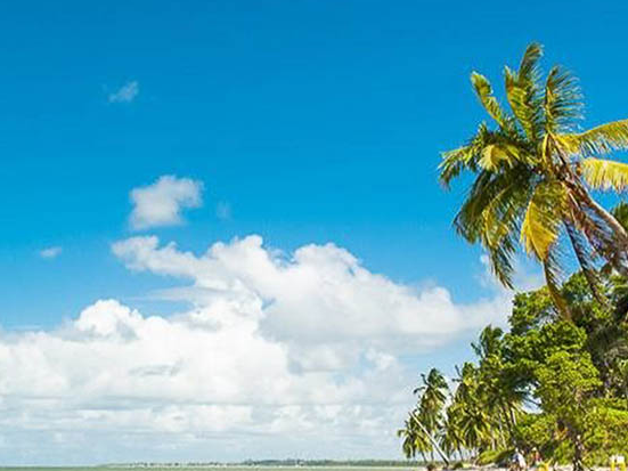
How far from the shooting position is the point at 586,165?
17765 mm

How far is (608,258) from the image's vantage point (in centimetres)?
1877

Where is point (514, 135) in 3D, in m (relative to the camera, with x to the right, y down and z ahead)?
(4.44, -2.22, 18.04)

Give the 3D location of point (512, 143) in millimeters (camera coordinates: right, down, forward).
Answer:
(4333, -2020, 17826)

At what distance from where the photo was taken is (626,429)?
3864cm

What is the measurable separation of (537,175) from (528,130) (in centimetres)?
113

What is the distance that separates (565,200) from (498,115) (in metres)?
2.39

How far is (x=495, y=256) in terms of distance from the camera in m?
19.8

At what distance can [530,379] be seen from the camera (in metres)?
56.0

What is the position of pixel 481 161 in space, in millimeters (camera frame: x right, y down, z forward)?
(3597, -1594, 17532)

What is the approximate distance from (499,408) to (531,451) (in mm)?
25038

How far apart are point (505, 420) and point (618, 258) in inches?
2022

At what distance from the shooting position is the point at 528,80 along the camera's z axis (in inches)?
712

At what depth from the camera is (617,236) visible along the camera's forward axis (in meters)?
17.7

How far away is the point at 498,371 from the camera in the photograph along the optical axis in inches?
2454

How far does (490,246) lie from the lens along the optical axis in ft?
64.1
